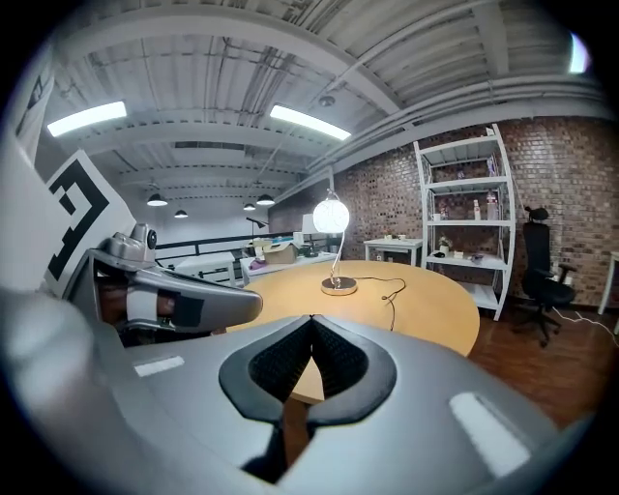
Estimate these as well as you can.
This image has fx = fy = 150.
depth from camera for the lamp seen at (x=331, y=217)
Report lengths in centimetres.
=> About 47 cm from the camera.
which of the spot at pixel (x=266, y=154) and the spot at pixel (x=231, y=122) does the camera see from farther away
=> The spot at pixel (x=266, y=154) is farther.
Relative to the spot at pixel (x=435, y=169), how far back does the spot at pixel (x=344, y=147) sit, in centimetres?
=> Around 95 cm deeper.
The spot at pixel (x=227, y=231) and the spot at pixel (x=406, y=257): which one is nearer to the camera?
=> The spot at pixel (x=406, y=257), by the look of it.
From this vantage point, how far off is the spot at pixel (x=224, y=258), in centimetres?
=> Maybe 150 cm.
